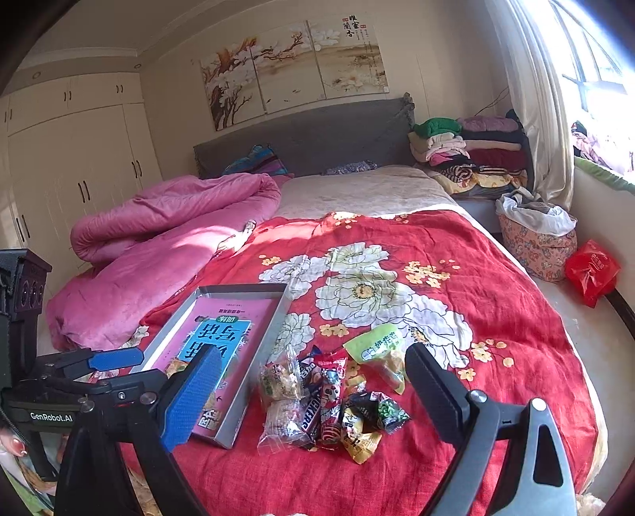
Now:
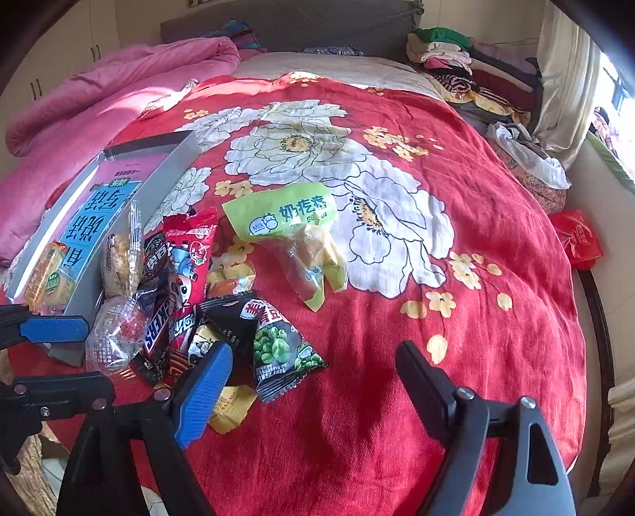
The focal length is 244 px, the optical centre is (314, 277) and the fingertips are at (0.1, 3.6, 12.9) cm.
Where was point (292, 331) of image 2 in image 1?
[394, 403]
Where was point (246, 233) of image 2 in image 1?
[360, 360]
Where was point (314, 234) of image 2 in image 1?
[396, 355]
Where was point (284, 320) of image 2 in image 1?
[390, 398]
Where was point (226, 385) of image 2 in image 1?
[365, 433]
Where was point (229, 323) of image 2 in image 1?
[364, 404]
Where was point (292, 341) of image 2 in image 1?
[395, 407]
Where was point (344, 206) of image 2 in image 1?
[406, 334]
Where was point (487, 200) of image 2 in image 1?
[491, 301]
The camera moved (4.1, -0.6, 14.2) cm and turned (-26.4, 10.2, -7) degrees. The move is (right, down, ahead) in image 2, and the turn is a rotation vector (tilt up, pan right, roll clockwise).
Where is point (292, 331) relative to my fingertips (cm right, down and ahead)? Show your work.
In image 1: (394, 403)
Lens distortion: too large to triangulate
Depth ≈ 12.5 cm
Right of the camera = (x − centre x) × depth ÷ focal length = (292 − 314) × 12.5 ÷ 244 = -1.1 cm
Down from the camera = (y − centre y) × depth ÷ focal length = (331 − 277) × 12.5 ÷ 244 = 2.8 cm
Offset = (right, down, depth) − fingertips = (-1.1, 2.8, 12.5) − (0.1, 3.6, 12.9) = (-1.2, -0.8, -0.4) cm
Would closing now pinch that exact spot? yes
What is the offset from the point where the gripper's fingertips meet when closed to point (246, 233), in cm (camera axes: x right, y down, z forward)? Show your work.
In image 1: (360, 360)
Lens distortion: too large to triangulate
Depth ≈ 14.2 cm
Right of the camera ≈ -4.1 cm
Down from the camera ≈ -2.7 cm
Offset = (right, down, depth) − fingertips = (-4.1, -2.7, 14.2) − (0.1, 3.6, 12.9) = (-4.2, -6.3, 1.3) cm
Would closing now pinch that exact spot? no
